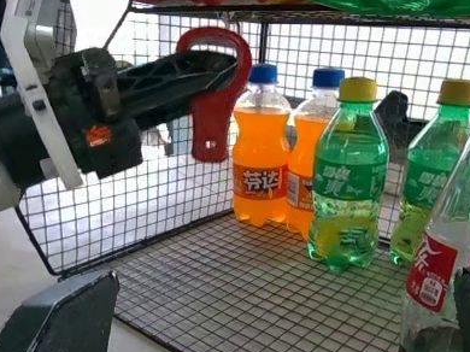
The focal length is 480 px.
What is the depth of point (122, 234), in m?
0.46
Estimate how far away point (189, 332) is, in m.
0.32
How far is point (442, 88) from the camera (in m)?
0.36
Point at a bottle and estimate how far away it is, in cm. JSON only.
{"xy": [352, 151], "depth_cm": 36.8}
